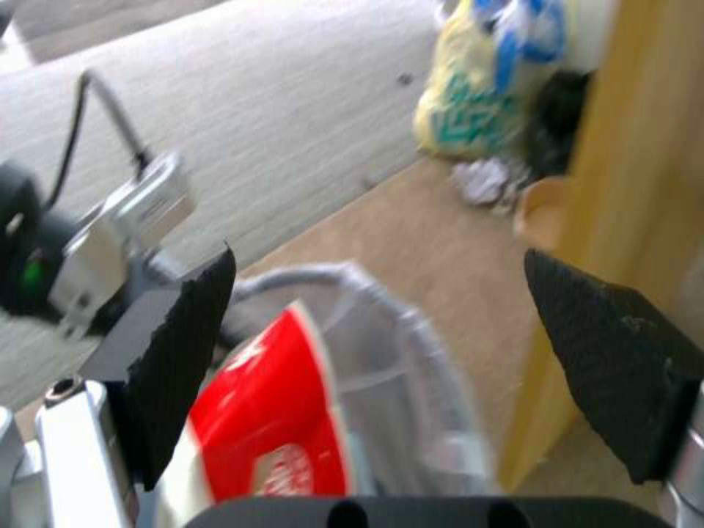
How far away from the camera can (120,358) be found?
0.075 m

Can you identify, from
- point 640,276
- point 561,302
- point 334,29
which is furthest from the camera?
point 334,29

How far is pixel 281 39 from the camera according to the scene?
1765 millimetres

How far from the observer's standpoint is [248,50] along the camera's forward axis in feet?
5.634

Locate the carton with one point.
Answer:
[271, 418]

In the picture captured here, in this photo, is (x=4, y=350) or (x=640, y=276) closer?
(x=640, y=276)

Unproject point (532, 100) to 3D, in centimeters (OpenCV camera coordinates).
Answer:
(40.7, -28.2, 80.6)

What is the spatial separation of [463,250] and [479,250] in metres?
0.033

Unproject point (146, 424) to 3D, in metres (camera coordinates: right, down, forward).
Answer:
(-0.043, 0.025, 0.073)

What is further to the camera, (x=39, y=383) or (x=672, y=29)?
(x=39, y=383)

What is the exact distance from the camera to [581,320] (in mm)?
94

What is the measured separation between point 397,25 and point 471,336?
1436 millimetres

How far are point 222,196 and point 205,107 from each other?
1.755 feet

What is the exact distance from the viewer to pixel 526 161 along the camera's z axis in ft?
2.712

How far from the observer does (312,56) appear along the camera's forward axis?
5.202ft

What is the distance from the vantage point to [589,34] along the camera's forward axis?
778 mm

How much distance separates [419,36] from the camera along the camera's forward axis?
156.4 cm

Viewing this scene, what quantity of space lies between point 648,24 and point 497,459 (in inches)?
17.29
